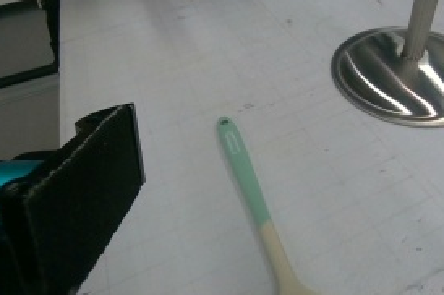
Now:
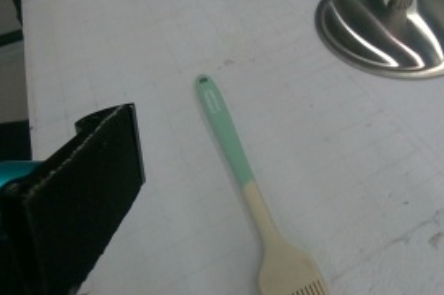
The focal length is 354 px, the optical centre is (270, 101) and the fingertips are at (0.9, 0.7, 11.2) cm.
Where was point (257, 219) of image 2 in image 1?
[273, 260]
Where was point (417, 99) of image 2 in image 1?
[429, 147]
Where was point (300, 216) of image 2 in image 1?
[315, 258]
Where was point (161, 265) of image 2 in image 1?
out of view
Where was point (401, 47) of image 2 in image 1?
[413, 96]
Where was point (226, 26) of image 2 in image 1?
[247, 72]
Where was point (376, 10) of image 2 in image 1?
[389, 61]
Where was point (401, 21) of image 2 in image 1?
[413, 72]
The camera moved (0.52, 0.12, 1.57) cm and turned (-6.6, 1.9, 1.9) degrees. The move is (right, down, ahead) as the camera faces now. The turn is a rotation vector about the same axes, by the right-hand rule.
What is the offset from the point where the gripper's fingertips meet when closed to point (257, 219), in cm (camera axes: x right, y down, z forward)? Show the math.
Match in image 1: (273, 260)
Lens distortion: small
With the camera's turn undone = (273, 260) rotated by (6.6, -1.9, -1.9) degrees = (266, 213)
Parallax in x = 266 - 257 = 9 px, too small to triangulate
Depth by eye ≈ 21.3 cm
Right of the camera = (x - centre x) · depth / focal length = (257 - 270) · 21.3 / 354 = -0.8 cm
Down from the camera = (y - centre y) · depth / focal length = (219 - 101) · 21.3 / 354 = 7.1 cm
Offset = (right, down, depth) - fingertips = (-0.8, 7.1, 21.3) - (0.9, 0.7, 11.2) = (-1.7, 6.4, 10.1) cm
Between the fingers? no
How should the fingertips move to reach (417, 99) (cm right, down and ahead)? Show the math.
Match in image 1: (429, 147)
Lens distortion: small
With the camera's turn undone = (429, 147) rotated by (6.6, -1.9, -1.9) degrees = (415, 101)
Parallax in x = 415 - 417 = -2 px, too small to triangulate
Depth by eye ≈ 26.4 cm
Right of the camera = (x - centre x) · depth / focal length = (417 - 270) · 26.4 / 354 = 11.0 cm
Down from the camera = (y - centre y) · depth / focal length = (99 - 101) · 26.4 / 354 = -0.1 cm
Offset = (right, down, depth) - fingertips = (11.0, -0.1, 26.4) - (0.9, 0.7, 11.2) = (10.1, -0.8, 15.2) cm
Between the fingers? no
